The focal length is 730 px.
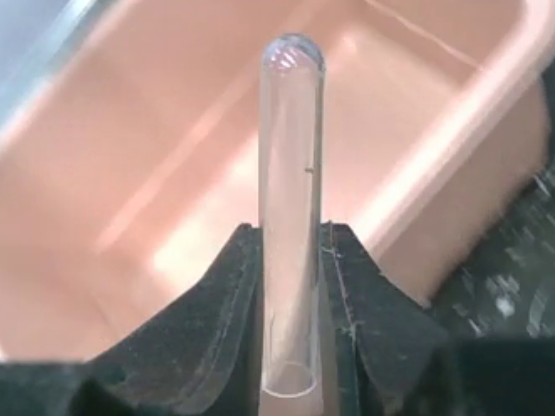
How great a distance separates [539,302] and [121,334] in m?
0.245

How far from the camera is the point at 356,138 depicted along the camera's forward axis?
1.501 ft

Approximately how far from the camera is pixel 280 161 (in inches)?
5.36

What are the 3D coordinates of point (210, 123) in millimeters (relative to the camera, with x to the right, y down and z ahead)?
(-43, -56, 473)

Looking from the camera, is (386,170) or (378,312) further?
(386,170)

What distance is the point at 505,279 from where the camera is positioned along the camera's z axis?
39.0 cm

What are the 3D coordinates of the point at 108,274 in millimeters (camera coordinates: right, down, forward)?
(-112, 43, 492)

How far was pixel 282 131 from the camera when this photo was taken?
134 mm

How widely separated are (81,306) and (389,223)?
24.2cm

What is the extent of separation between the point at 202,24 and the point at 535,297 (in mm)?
241

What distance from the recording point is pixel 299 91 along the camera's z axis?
13.1 centimetres

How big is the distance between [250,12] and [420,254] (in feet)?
0.632

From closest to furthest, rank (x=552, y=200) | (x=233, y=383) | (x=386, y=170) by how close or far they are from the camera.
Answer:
1. (x=233, y=383)
2. (x=552, y=200)
3. (x=386, y=170)

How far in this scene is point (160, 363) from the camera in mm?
80

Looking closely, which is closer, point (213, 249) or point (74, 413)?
point (74, 413)

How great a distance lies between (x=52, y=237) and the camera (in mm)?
448

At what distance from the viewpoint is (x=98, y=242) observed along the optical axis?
0.480 meters

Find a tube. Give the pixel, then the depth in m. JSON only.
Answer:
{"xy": [289, 138], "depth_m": 0.134}
